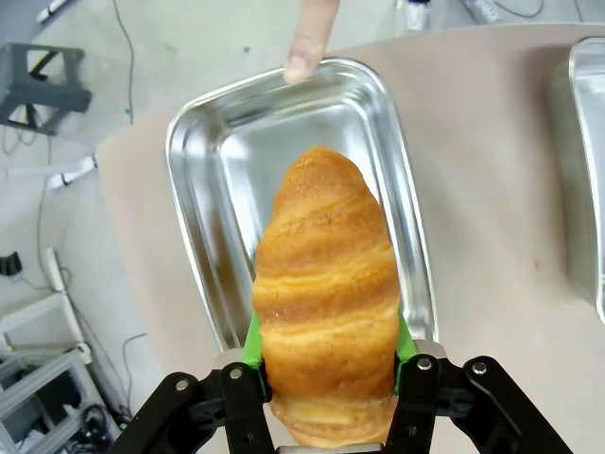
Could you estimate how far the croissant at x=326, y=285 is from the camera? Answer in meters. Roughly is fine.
Around 0.11 meters.
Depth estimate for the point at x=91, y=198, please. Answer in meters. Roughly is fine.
Roughly 1.25 meters.
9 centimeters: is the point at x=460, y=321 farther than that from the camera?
yes
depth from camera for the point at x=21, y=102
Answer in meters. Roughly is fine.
I'd estimate 0.92 meters.
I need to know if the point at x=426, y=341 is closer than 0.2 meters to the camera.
yes
